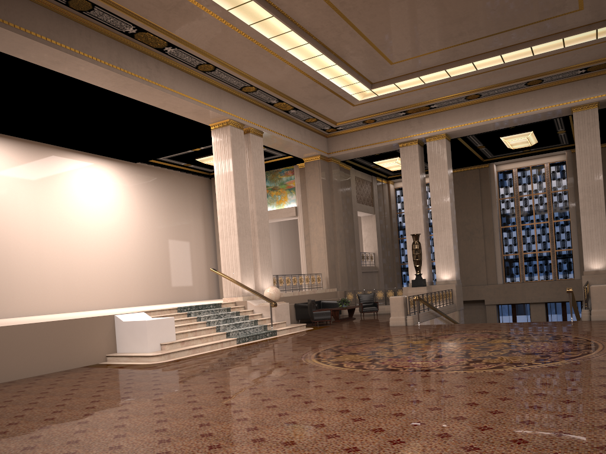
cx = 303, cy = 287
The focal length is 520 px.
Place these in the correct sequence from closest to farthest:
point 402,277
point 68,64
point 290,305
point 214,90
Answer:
point 68,64, point 214,90, point 290,305, point 402,277

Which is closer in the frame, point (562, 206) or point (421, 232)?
point (421, 232)

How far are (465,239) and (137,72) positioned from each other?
17536mm

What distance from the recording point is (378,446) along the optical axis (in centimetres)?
404

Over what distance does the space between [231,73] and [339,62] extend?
9.76 feet

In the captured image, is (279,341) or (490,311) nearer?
(279,341)

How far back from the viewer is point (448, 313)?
57.2 feet

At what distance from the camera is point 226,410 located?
564cm

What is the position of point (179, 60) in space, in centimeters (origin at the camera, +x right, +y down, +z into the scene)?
(-313, -575, 1324)

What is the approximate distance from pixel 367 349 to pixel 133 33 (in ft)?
28.7

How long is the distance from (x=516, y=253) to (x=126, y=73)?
19.2 metres

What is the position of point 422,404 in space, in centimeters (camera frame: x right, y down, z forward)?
(122, 119, 529)

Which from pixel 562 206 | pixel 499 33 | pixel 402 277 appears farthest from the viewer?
pixel 402 277

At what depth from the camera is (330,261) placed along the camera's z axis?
20650 mm

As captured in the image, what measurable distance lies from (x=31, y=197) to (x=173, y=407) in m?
12.7

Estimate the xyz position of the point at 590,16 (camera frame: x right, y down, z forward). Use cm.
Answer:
(712, -671, 1292)

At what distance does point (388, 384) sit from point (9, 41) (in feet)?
31.3

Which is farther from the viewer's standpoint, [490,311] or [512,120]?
[490,311]

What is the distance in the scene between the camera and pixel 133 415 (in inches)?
225

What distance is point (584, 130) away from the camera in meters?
16.5

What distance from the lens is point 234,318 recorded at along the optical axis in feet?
45.7

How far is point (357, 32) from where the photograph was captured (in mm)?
12892

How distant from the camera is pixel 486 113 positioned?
58.5 feet
